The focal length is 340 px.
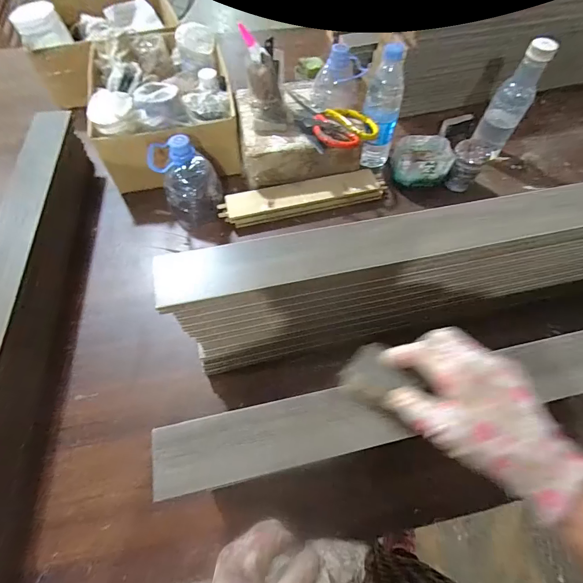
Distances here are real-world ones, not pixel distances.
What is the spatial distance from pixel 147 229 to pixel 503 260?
1.877 ft

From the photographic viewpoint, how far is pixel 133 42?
670 millimetres

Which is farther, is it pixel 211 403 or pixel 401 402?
pixel 211 403

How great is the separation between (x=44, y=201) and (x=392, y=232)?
0.508 meters

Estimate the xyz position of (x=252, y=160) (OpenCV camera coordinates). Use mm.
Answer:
(-68, -229, 593)

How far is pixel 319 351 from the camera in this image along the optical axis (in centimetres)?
47.7

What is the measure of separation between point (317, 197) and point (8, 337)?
19.74 inches

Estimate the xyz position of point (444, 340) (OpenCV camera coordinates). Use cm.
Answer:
(13.1, 4.2, 29.1)

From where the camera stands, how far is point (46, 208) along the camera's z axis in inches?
20.03

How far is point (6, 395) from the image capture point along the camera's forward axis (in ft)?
1.332

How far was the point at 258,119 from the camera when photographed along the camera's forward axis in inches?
23.27

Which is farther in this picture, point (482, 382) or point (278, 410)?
point (278, 410)

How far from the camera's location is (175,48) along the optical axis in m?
0.699

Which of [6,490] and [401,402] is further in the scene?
[6,490]

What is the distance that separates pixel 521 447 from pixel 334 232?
259mm

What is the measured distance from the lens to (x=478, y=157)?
0.619 m

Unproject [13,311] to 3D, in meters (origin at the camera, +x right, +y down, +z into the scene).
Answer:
(-0.348, 0.025, 0.423)

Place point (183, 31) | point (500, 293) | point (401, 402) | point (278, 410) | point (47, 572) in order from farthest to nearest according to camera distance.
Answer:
point (183, 31) > point (500, 293) > point (47, 572) > point (278, 410) > point (401, 402)

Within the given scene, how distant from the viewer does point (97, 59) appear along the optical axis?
667 mm

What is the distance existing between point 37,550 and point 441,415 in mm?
473

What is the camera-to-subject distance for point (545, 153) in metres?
0.770

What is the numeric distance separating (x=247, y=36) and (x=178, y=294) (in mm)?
466

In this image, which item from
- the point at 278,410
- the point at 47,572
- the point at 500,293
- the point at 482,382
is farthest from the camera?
the point at 500,293
